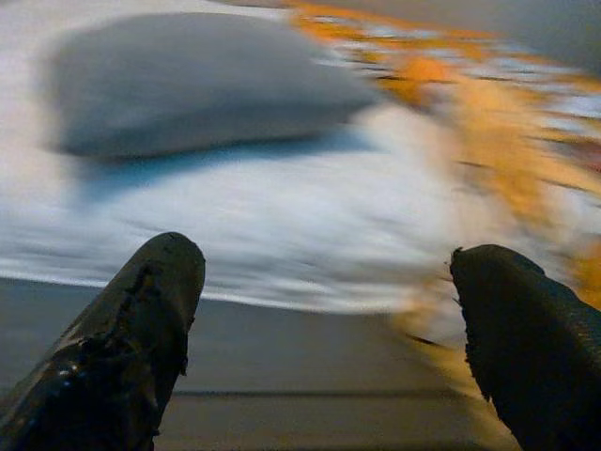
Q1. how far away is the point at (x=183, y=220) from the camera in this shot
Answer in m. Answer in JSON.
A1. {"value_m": 0.422}

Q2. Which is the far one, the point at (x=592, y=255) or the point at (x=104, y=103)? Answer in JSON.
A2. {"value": "point at (x=592, y=255)"}

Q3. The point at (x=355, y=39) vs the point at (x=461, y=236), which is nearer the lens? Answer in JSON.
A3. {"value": "point at (x=461, y=236)"}

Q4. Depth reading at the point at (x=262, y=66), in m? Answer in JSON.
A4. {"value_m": 0.439}

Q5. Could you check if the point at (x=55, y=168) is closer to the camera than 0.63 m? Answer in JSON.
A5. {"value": true}

